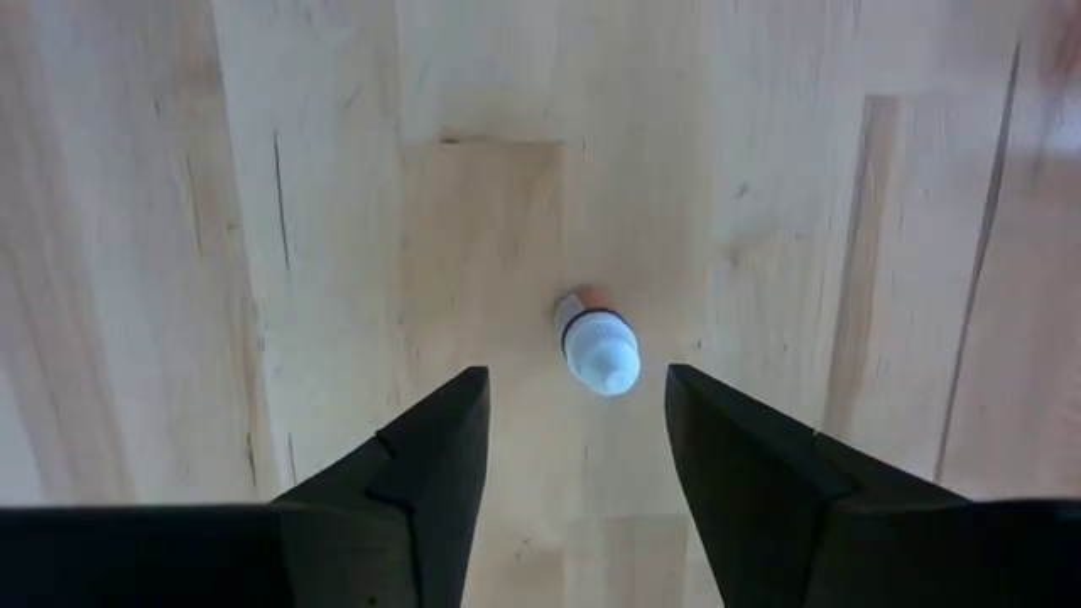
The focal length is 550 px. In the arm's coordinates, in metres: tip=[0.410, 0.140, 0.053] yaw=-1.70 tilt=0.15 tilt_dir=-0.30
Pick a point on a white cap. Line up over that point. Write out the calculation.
White cap: pixel (598, 343)
Going straight down, the gripper lands at: (579, 363)
Offset right in the image ≈ 0.004 m
Offset up in the image ≈ 0.005 m
Image right, in the arm's axes = (cos(yaw), sin(yaw)) = (cos(-1.70), sin(-1.70)) = (-0.129, -0.992)
Image up, in the arm's axes = (-sin(yaw), cos(yaw)) = (0.992, -0.129)
Move = offset right × image right + offset up × image up = 0.004 × (-0.129, -0.992) + 0.005 × (0.992, -0.129) = (0.004, -0.005) m
New position = tip + move = (0.410, 0.140) + (0.004, -0.005) = (0.414, 0.135) m
Length of the move = √(0.004² + (-0.005)²) = 0.006 m
Lined up before the move (within 0.02 m)? 0.006 < 0.02, so yes
